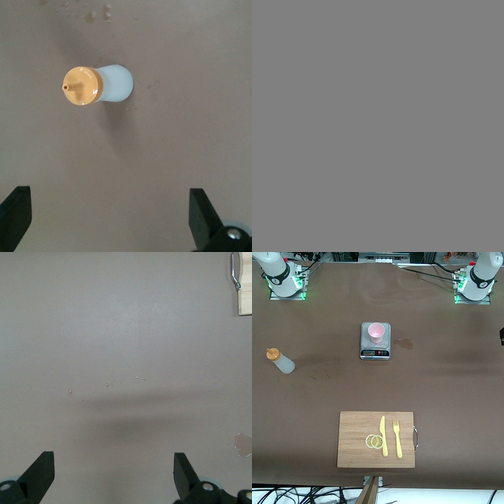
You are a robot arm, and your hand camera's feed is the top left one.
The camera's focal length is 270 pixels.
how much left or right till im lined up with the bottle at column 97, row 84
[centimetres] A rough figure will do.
Left by 3 cm

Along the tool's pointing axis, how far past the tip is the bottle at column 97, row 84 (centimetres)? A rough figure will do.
20 cm

